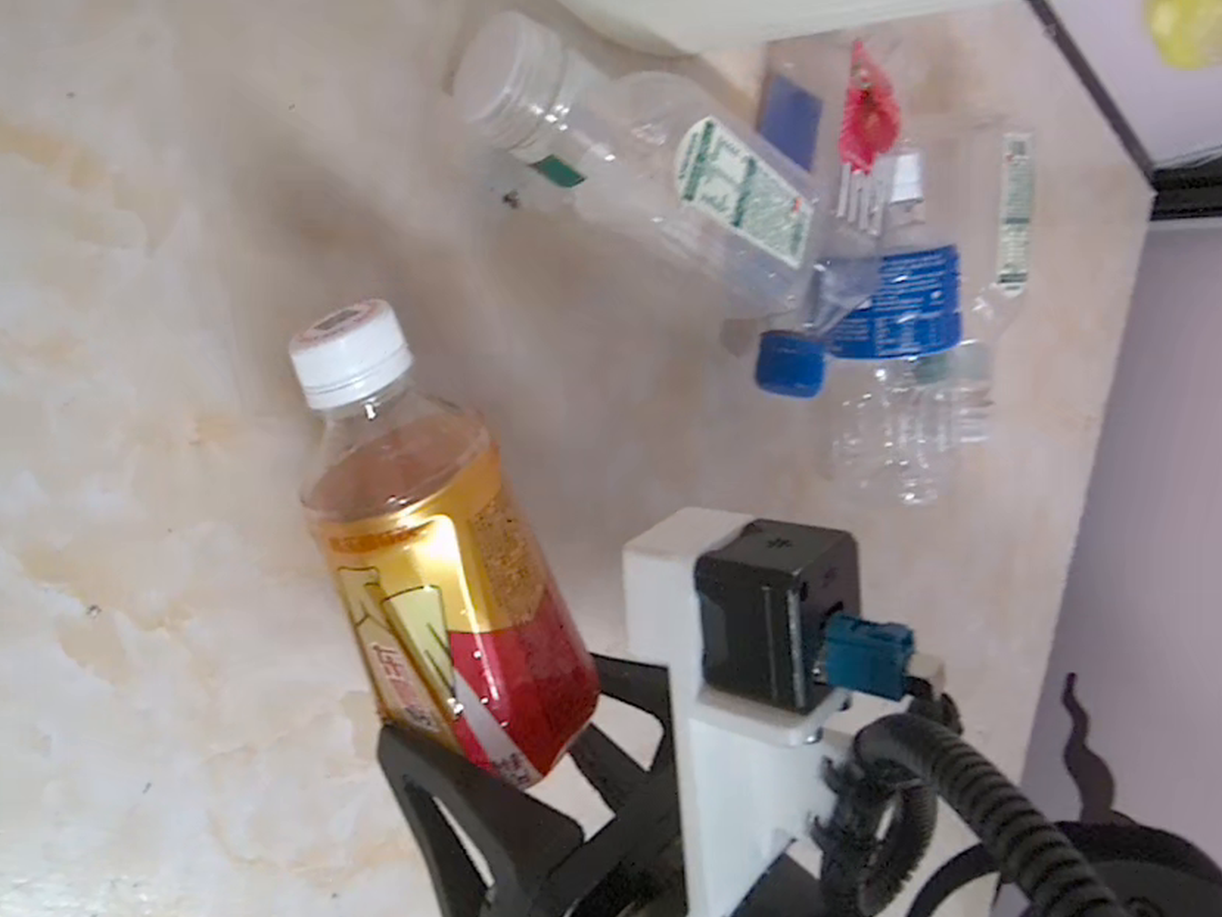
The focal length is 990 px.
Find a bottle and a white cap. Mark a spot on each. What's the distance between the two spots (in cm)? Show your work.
Bottle: at (481, 664), depth ~ 27.1 cm
White cap: at (353, 357), depth ~ 26.9 cm
Offset across the image ~ 8.6 cm
Depth offset = 27.1 - 26.9 = 0.2 cm
Total distance = sqrt(offset across the image**2 + depth offset**2) = sqrt(8.6**2 + 0.2**2) = 8.6 cm
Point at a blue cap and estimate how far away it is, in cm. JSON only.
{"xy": [795, 363], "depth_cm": 44.8}
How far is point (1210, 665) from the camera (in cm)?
70.1
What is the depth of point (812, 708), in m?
0.217
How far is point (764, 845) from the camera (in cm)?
23.6
